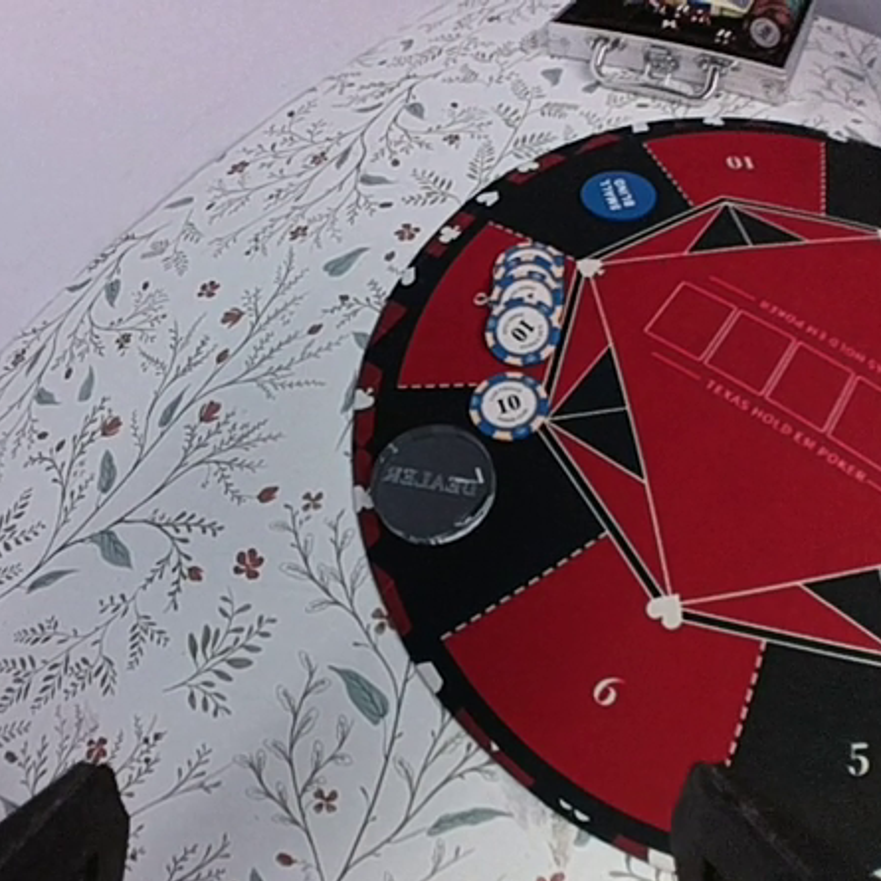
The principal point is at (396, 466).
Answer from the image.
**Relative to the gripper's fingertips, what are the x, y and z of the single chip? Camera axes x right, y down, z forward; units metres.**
(0.056, -0.082, 0.242)

